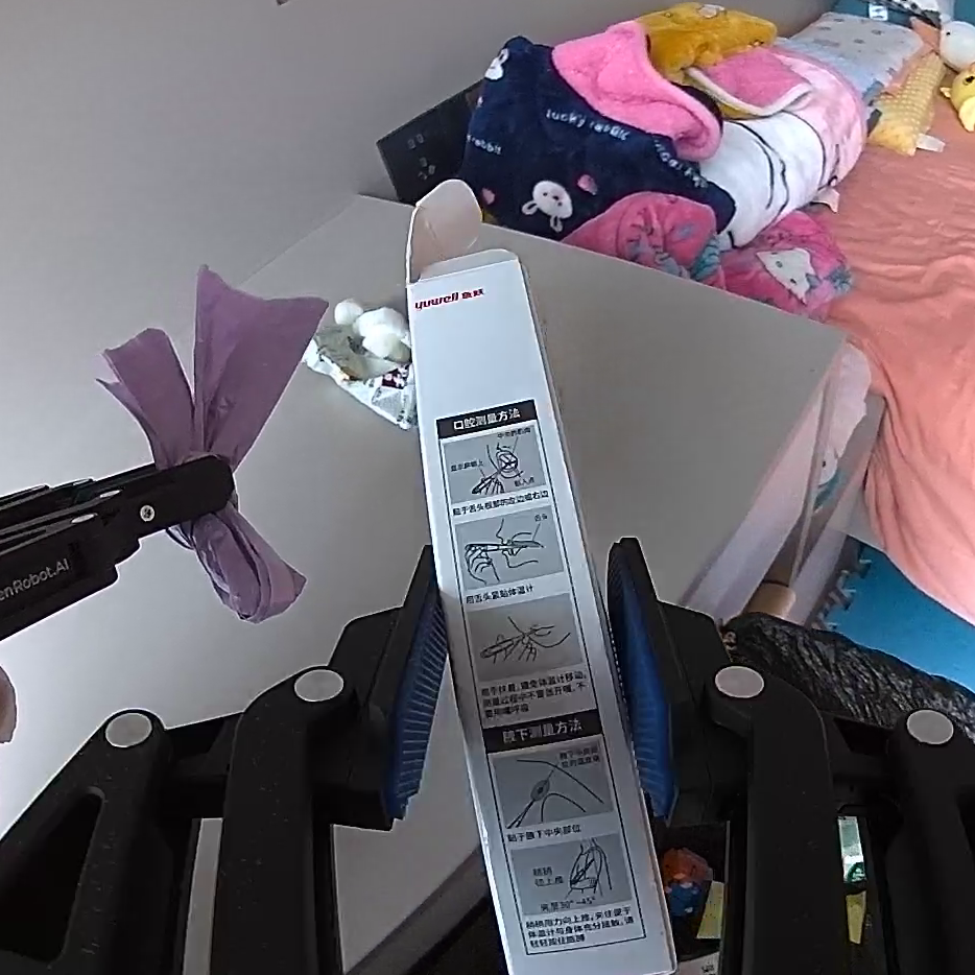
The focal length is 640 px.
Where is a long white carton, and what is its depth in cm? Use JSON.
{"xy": [550, 763], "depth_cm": 9.1}
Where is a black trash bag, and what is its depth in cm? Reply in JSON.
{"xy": [846, 679], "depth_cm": 30.3}
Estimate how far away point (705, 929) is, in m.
0.33
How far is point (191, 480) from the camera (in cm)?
18.8
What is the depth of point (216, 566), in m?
0.21
